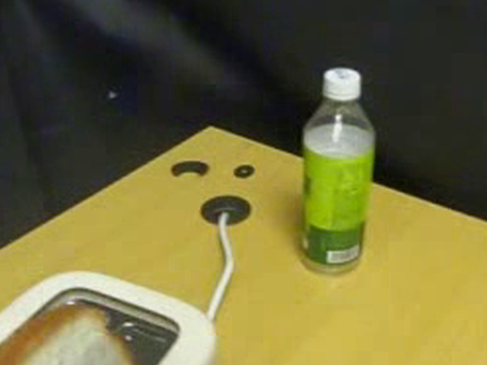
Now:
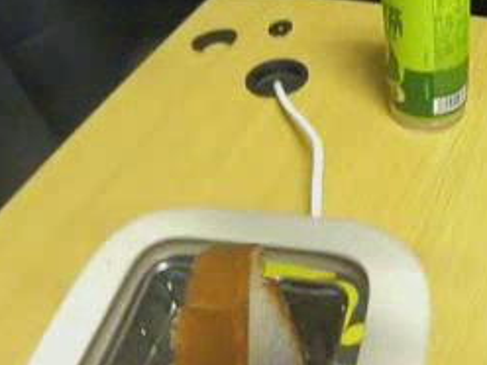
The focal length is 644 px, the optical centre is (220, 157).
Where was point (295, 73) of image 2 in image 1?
[241, 209]
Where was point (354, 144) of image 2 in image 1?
[261, 272]
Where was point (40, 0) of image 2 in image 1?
[66, 97]
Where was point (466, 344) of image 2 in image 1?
out of view
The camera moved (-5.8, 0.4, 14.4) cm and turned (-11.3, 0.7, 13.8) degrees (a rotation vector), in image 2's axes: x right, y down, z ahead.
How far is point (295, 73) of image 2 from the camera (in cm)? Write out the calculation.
Match in image 1: (241, 209)
Lens distortion: too large to triangulate
Depth by eye ≈ 56.1 cm
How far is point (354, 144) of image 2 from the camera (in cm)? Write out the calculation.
Match in image 1: (261, 272)
Lens distortion: too large to triangulate
Depth by eye ≈ 47.4 cm
